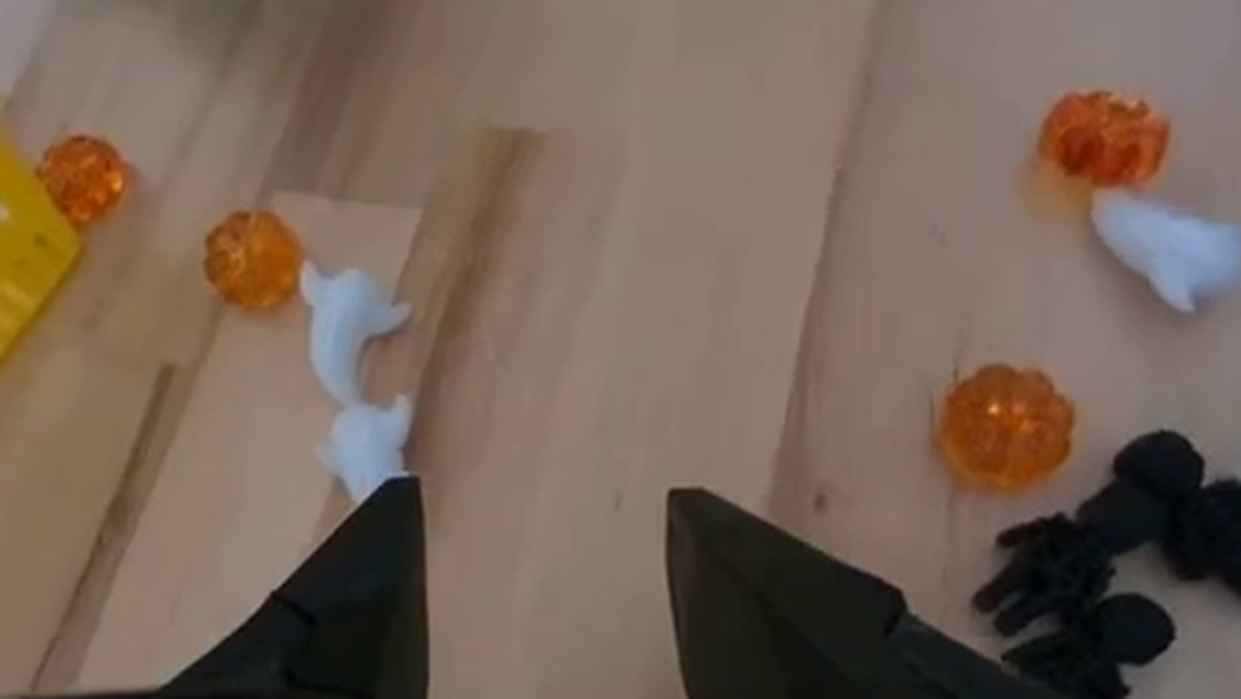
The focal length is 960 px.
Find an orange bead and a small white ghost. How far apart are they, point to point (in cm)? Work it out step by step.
Orange bead: at (1008, 422), depth ≈ 17.6 cm
Small white ghost: at (1177, 247), depth ≈ 17.9 cm
Offset in the image plane ≈ 4.7 cm
Depth offset = 17.9 − 17.6 = 0.3 cm
Distance = √(offset in the image plane² + depth offset²) = √(4.7² + 0.3²) = 4.7 cm
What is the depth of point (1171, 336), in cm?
18.5
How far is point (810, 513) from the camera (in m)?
0.189
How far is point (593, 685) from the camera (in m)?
0.186
